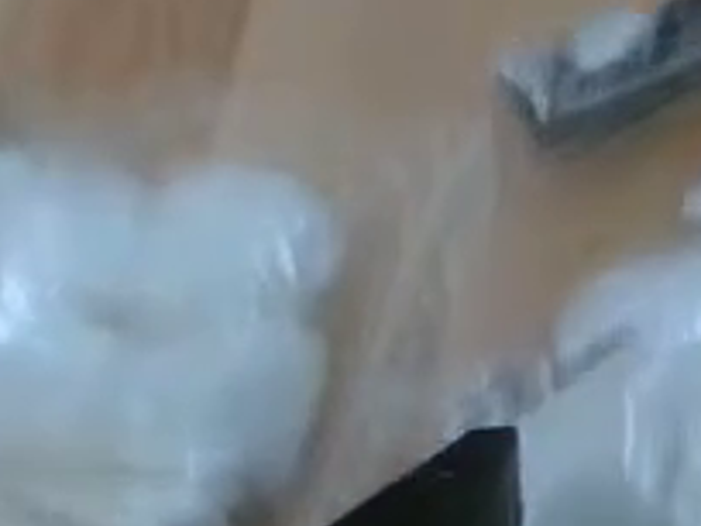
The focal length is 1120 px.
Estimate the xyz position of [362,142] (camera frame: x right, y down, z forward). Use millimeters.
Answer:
(3, -20, 195)

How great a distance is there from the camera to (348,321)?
179 mm

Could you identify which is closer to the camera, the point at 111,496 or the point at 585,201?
the point at 111,496

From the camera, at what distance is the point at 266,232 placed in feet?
0.565

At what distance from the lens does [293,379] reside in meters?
0.166

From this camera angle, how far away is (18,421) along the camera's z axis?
0.529 ft

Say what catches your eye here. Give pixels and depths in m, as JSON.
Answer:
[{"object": "little silvery tube", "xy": [682, 29], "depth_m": 0.187}]

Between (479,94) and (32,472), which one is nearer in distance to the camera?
(32,472)

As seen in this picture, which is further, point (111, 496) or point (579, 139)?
point (579, 139)

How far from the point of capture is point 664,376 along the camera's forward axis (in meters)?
0.126

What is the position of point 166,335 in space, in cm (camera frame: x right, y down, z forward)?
(-2.4, 1.0, 16.4)

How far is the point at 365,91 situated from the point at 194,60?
0.032 m

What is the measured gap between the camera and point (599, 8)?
0.653 ft

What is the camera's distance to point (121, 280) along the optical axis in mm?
169

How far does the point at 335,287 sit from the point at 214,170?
32 mm

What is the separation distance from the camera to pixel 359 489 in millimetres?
165
